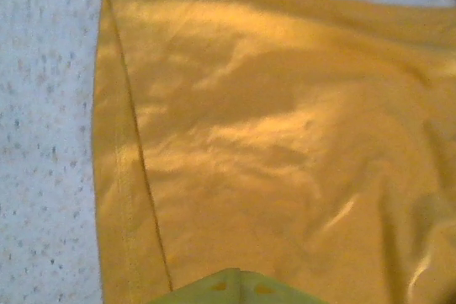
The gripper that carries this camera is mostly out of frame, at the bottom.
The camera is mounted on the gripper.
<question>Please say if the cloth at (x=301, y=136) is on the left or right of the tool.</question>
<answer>right</answer>
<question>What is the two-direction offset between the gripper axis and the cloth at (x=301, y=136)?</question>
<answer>right: 4.8cm, down: 2.2cm</answer>
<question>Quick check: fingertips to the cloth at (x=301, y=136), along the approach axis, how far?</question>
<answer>17.8cm</answer>
